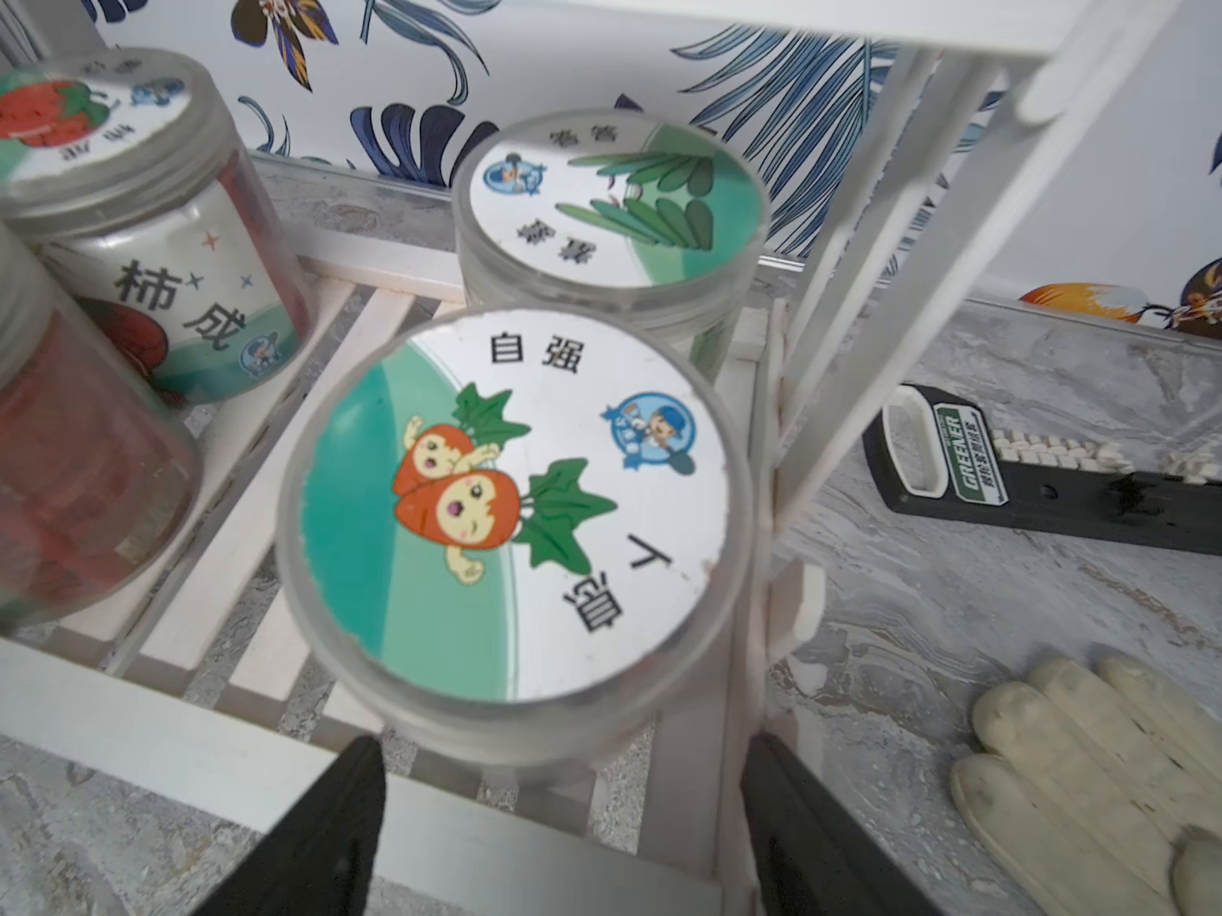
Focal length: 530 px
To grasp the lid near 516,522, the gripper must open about 86 mm.
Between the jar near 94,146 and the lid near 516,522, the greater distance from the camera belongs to the jar.
